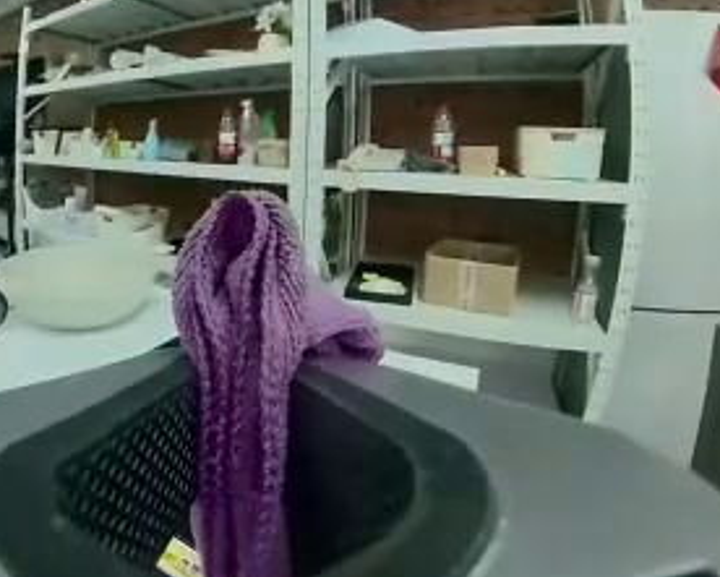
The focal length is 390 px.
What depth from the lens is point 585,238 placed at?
62.73 inches

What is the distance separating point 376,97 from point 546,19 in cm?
92.0

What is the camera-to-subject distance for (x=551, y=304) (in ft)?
4.678

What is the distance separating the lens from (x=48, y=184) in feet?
5.607

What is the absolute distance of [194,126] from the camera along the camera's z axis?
203.9 centimetres

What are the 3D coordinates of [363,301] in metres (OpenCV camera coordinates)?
(0.013, 0.043, 1.345)

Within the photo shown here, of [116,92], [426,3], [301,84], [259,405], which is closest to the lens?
[259,405]

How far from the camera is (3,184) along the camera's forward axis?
2364mm

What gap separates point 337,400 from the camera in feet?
0.293

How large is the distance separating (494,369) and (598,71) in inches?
49.50

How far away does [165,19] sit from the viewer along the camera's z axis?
168.8cm

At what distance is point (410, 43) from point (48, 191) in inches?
79.20

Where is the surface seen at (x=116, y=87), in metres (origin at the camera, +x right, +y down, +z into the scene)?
(-1.224, -0.983, 1.563)

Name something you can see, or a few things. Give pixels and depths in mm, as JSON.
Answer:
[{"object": "cloth", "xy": [246, 387], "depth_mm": 97}]

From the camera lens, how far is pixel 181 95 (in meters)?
1.986

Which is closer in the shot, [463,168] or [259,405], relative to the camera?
[259,405]

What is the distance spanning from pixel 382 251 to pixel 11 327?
5.228 feet

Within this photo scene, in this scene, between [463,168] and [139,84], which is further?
[139,84]
